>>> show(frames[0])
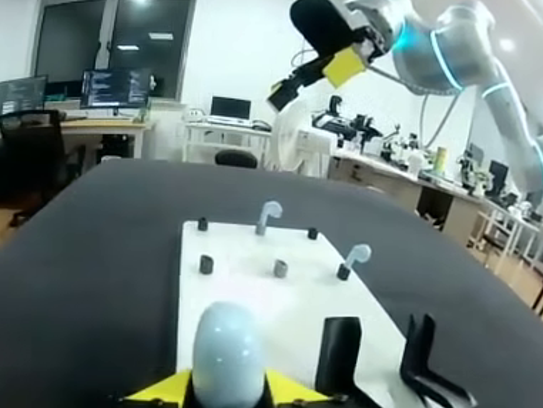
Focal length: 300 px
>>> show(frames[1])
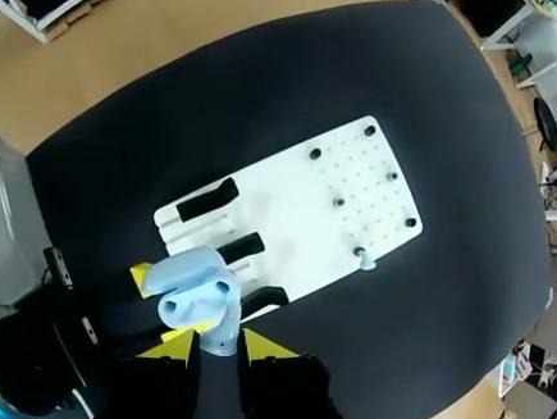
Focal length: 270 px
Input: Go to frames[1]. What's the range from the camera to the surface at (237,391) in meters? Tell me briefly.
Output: Looks like 0.28 metres.
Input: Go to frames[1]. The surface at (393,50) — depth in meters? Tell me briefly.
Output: The camera is 0.34 metres from the surface at (393,50).
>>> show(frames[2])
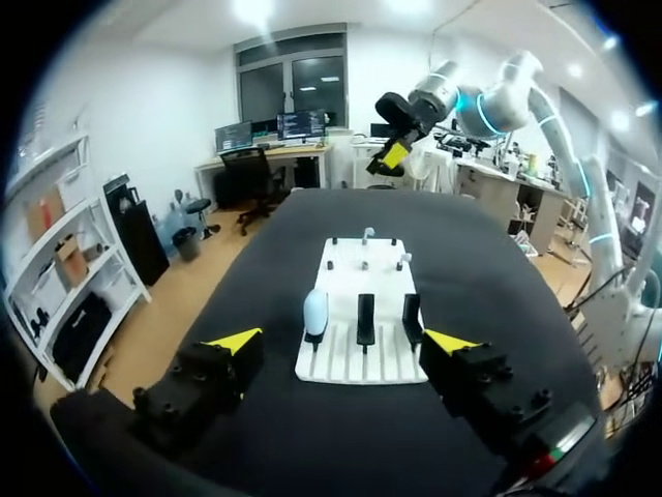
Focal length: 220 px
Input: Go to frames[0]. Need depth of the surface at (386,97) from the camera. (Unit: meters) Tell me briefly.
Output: 2.74 metres from the camera.
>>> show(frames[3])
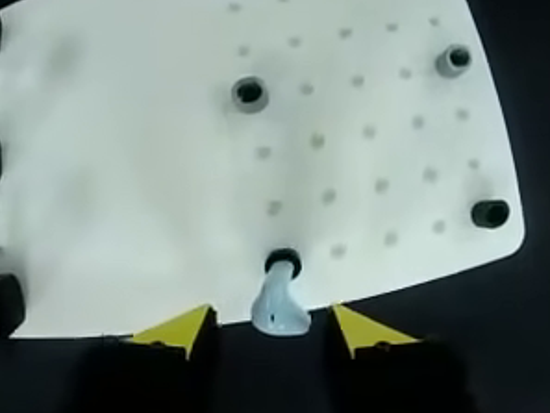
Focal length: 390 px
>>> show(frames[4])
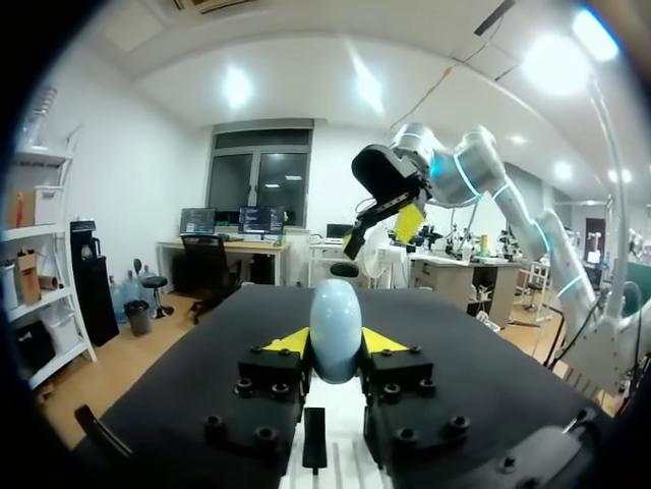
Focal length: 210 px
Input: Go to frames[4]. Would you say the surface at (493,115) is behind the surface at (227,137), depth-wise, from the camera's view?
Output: no
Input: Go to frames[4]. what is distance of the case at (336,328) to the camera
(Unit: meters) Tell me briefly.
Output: I'd estimate 0.09 metres.
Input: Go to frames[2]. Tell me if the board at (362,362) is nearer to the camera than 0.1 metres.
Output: no
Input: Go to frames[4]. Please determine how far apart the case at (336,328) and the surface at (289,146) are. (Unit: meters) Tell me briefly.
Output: Around 3.14 metres, point to point.
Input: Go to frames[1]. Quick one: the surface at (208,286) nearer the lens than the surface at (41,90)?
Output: yes
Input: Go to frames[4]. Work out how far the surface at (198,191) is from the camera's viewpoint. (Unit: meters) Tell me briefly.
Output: Looks like 2.67 metres.
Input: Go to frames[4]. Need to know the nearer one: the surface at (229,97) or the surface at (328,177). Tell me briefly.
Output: The nearer one is the surface at (229,97).
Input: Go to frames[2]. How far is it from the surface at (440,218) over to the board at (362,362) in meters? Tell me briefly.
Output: My estimate is 0.46 metres.
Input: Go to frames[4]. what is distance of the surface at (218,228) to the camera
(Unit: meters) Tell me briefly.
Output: The depth is 2.64 metres.
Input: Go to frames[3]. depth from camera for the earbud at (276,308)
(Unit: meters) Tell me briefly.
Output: Roughly 0.11 metres from the viewpoint.
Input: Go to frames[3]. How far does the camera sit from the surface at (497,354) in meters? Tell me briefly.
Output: It's roughly 0.14 metres from the lens.
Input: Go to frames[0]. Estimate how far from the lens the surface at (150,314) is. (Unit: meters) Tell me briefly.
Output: Estimated at 0.17 metres.
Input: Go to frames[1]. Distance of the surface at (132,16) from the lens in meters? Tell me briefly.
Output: That's 1.08 metres.
